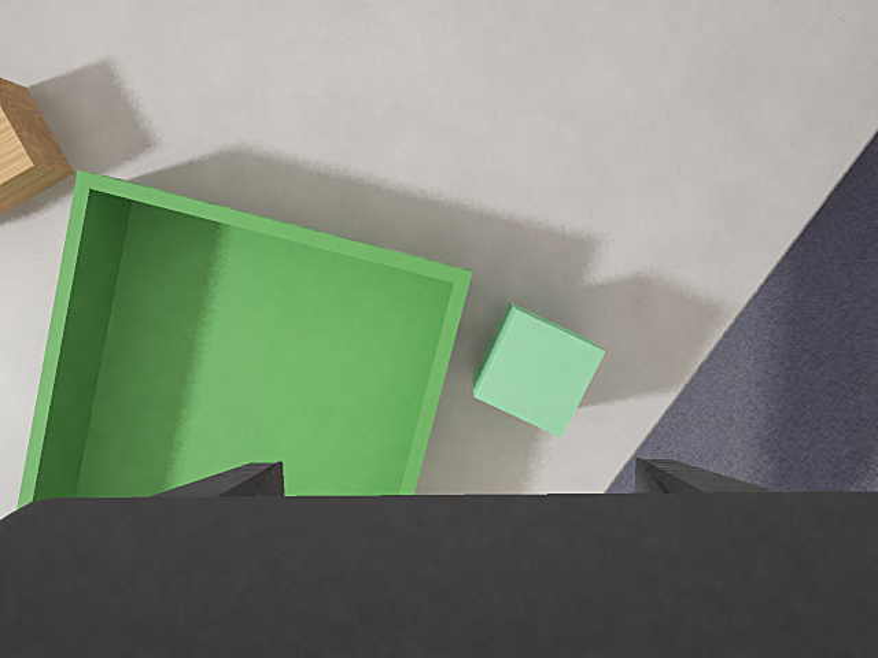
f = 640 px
What's the distance to the tray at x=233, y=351 from the camera position? Answer in centimetres. Round it.
36

What translation, sideways and vertical only, points the jaws at the spot at x=491, y=77? Answer in centimetres. Round it. Count right and down as positive.
2, -13

lateral offset of the tray from the gripper fingers? Answer in centimetres. Round it. Count right as positive.
-13

In the approach direction, what's the distance between the fingertips and the cube at x=535, y=369? Answer in centimetres. Round it.
18

How much more must the gripper move forward for its fingers to be level with the spot at x=332, y=370? Answer in centimetres. Round it.
23

Is the closest approach of the TCP's axis to the cube at x=535, y=369 within 2 cm? Write 1 for yes and 0 for no.
0

